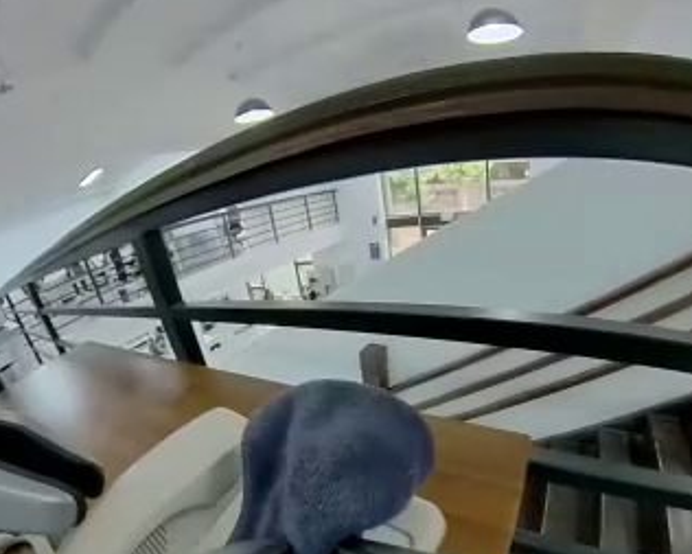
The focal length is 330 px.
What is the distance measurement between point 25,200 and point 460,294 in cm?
806.4

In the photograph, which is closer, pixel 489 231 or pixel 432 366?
pixel 489 231

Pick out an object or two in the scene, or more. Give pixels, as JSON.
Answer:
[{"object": "blue cloth", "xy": [327, 447]}]

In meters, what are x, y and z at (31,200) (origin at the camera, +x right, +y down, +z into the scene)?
(-6.314, -2.067, 5.397)

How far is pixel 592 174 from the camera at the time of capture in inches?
60.80

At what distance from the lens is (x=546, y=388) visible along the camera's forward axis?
1.774m

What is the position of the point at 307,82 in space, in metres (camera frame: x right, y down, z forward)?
(-0.695, -4.006, 6.708)

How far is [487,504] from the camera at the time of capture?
18.3cm

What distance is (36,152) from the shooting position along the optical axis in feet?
15.498

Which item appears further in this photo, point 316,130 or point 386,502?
point 316,130

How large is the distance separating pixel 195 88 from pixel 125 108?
1307mm

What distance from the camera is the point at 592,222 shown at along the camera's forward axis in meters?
1.563

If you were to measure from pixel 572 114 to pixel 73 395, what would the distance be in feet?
2.566

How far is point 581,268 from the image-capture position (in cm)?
161.4

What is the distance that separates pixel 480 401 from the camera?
6.742 ft

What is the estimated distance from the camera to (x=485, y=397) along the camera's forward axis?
203.1cm

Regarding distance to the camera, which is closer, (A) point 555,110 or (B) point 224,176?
(A) point 555,110

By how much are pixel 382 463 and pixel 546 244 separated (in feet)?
6.409
